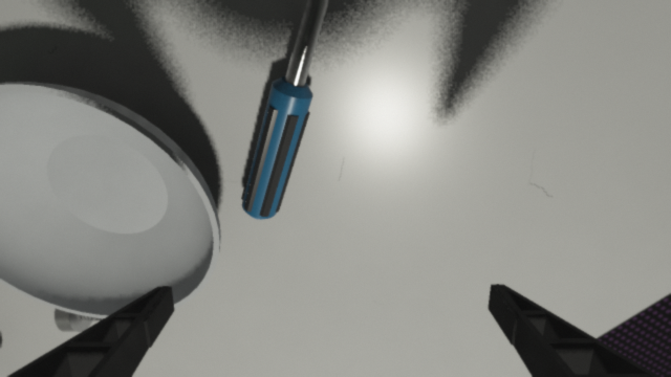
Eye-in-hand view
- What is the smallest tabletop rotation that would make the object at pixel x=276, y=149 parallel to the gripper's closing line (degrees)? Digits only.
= 72
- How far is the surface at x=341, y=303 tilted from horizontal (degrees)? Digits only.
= 0
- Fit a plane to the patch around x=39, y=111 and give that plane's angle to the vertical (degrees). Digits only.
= 56
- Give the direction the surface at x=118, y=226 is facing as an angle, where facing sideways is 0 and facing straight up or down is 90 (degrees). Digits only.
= 90
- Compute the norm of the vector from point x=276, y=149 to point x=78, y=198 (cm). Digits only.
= 10.6
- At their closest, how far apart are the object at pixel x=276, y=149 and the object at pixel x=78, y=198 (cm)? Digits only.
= 1.1
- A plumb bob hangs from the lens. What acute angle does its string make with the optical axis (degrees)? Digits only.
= 33
